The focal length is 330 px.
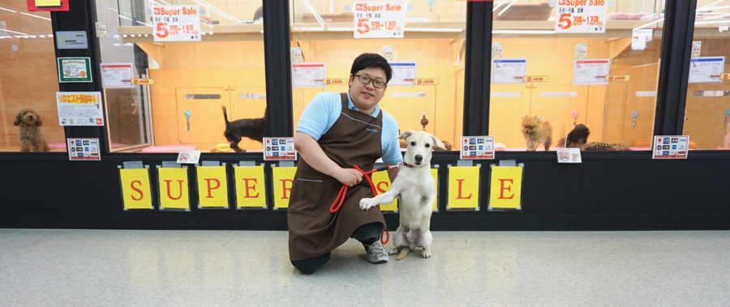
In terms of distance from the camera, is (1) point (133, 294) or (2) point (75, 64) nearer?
(1) point (133, 294)

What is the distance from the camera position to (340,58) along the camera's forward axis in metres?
2.90

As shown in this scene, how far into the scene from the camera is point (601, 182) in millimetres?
2734

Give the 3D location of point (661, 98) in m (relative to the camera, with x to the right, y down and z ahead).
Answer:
(2.37, -0.44, 2.67)

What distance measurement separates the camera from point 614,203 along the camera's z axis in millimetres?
2752

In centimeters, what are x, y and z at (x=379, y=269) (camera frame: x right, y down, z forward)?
(9, 73, 210)

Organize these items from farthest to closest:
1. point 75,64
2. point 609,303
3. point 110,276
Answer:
point 75,64 → point 110,276 → point 609,303

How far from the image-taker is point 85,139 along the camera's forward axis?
2764 mm

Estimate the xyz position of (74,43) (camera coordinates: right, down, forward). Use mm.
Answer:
(-2318, -879, 2658)

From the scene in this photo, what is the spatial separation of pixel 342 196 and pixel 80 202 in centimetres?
244

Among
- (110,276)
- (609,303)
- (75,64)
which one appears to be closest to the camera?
(609,303)

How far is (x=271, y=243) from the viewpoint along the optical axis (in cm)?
253

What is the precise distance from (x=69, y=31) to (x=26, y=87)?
782 mm

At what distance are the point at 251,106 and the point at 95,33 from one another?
1.31 meters

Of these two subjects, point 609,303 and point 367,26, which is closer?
point 609,303

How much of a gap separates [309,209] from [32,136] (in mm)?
2737

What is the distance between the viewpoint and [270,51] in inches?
105

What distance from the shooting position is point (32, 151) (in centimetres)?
280

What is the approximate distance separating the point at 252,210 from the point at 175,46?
1.57 meters

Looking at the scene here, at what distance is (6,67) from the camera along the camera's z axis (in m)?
2.93

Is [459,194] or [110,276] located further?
[459,194]

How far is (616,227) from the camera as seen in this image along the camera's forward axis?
278cm

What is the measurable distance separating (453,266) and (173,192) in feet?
7.61
